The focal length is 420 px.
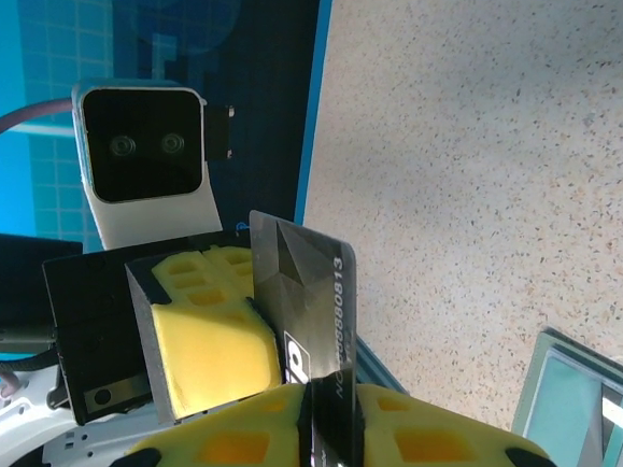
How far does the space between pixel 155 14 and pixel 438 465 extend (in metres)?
0.709

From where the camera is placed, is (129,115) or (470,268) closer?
(129,115)

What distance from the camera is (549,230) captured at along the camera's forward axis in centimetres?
28.2

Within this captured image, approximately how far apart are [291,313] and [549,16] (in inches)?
12.00

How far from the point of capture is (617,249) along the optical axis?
24.0 cm

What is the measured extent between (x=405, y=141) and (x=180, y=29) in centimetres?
40.9

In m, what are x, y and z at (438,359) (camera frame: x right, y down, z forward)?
(0.119, 0.118, 0.386)

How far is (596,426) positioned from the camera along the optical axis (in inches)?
9.35

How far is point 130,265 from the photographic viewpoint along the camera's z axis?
14.2cm

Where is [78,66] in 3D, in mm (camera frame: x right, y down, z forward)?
(-330, -237, 608)

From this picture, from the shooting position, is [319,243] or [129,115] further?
[129,115]

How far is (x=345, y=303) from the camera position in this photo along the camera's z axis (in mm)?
72

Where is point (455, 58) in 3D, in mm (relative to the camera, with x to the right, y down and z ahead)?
(129, -156, 375)

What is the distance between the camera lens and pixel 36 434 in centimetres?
32.4

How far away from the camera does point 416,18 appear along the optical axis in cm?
42.9

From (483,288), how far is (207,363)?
280 mm

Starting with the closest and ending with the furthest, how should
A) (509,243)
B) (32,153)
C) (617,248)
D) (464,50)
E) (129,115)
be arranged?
(129,115)
(617,248)
(509,243)
(464,50)
(32,153)

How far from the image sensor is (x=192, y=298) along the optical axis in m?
0.124

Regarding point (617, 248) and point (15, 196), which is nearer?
point (617, 248)

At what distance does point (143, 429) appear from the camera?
42.7 cm

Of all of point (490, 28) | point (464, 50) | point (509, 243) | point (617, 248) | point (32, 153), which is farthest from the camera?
point (32, 153)

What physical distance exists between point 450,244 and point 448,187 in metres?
0.052

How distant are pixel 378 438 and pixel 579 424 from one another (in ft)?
0.826
